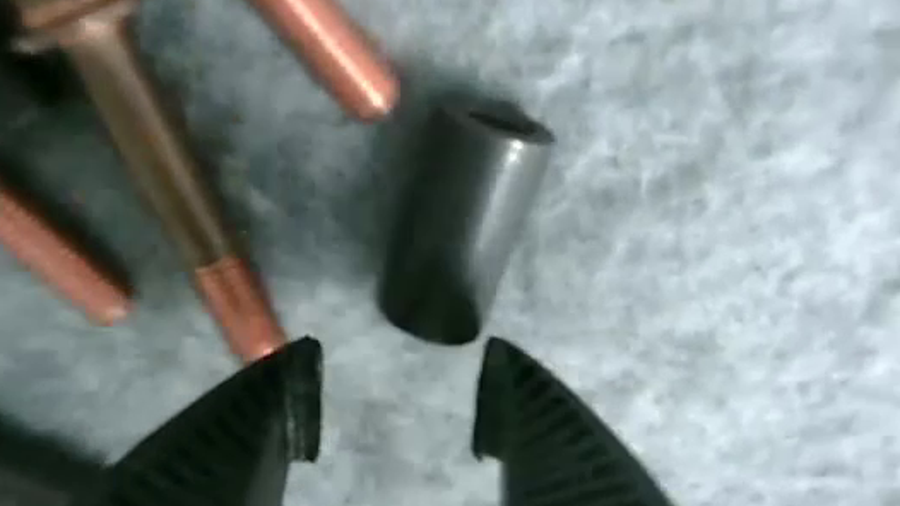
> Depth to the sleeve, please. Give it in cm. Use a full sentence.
The range from the camera to the sleeve is 11 centimetres.
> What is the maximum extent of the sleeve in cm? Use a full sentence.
Lengthwise, the sleeve comes in at around 4 centimetres.
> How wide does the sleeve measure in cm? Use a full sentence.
The real width of the sleeve is roughly 2 centimetres.
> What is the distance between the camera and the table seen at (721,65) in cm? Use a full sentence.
Relative to the camera, the table sits at a depth of 11 centimetres.
